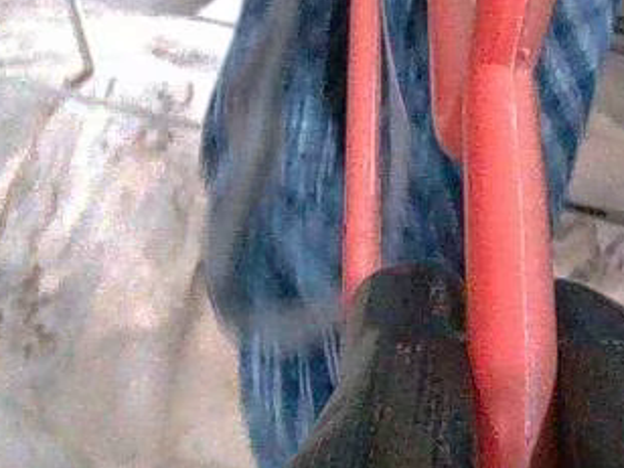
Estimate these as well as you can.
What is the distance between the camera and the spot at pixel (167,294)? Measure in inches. 46.4 in
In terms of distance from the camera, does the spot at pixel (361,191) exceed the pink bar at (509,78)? yes
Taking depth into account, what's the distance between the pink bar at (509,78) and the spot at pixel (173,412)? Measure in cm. 99.3 cm
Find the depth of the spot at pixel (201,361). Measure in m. 1.091 m
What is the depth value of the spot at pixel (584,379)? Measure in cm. 6.6 cm
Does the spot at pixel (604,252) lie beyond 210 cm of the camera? no
